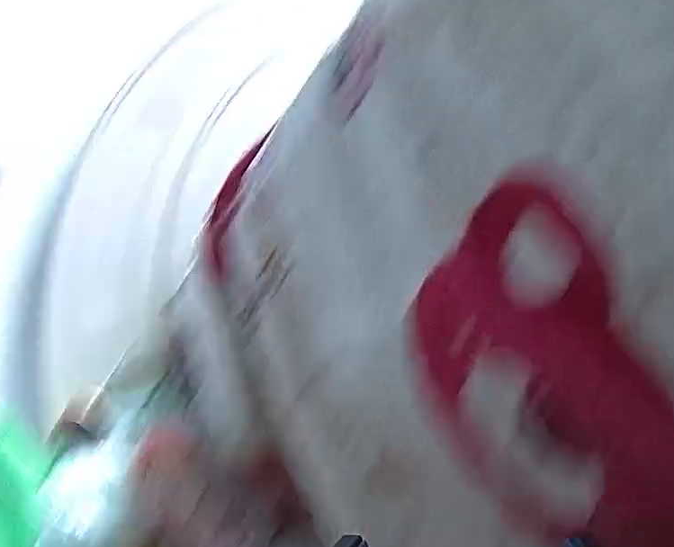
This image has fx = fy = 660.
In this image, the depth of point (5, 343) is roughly 95.6 cm.
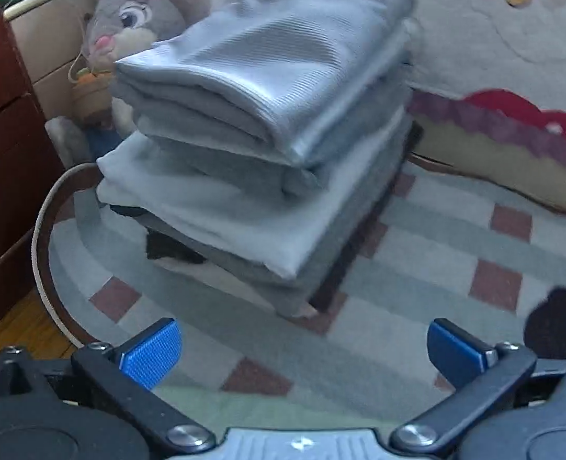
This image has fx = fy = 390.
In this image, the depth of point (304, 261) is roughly 29.6 cm.
